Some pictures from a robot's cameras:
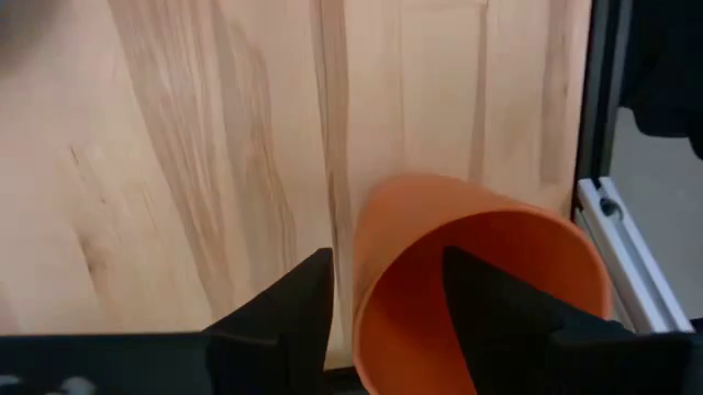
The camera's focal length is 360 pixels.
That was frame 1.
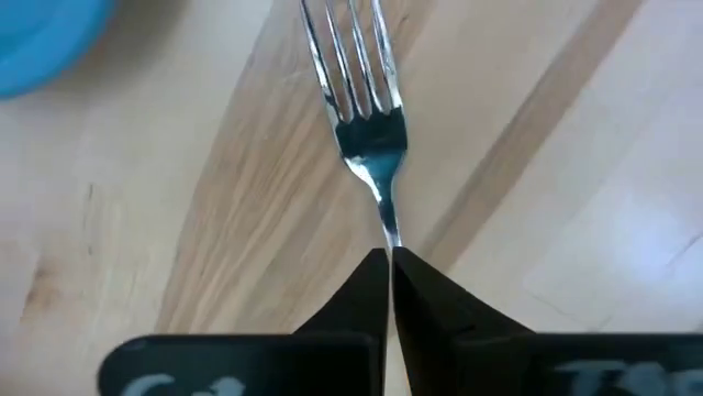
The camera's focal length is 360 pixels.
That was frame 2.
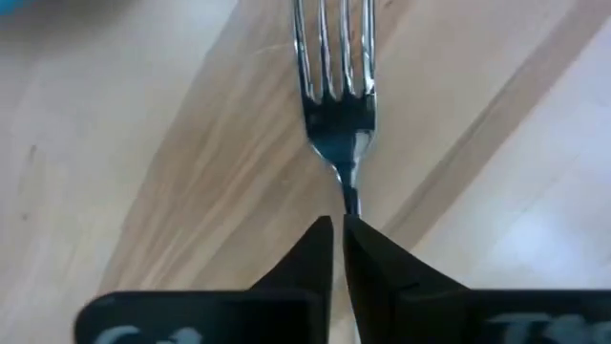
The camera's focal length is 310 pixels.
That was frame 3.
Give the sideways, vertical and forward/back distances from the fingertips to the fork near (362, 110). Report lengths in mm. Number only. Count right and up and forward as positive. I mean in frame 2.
-8, +44, +22
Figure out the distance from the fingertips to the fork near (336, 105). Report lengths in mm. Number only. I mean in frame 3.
43
